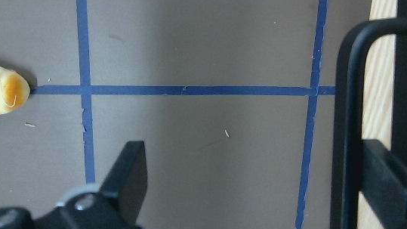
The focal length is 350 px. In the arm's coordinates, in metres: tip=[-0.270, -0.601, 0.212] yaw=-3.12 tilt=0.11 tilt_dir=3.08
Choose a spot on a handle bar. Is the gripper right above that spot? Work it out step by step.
Handle bar: pixel (348, 133)
Where the gripper would land: (220, 58)
Offset right in the image ≈ 0.034 m
Offset up in the image ≈ 0.015 m, after correcting for the viewing angle (in raw pixels, the point is below the landing spot)
Image right, in the arm's axes = (cos(yaw), sin(yaw)) = (cos(-3.12), sin(-3.12)) = (-1.000, -0.022)
Image up, in the arm's axes = (-sin(yaw), cos(yaw)) = (0.022, -1.000)
Move = offset right × image right + offset up × image up = 0.034 × (-1.000, -0.022) + 0.015 × (0.022, -1.000) = (-0.034, -0.016) m
Goal = tip + move = (-0.270, -0.601) + (-0.034, -0.016) = (-0.304, -0.617) m
Distance to move = √((-0.034)² + (-0.016)²) = 0.038 m
Lined up (within 0.02 m)? 0.038 ≥ 0.02, so no
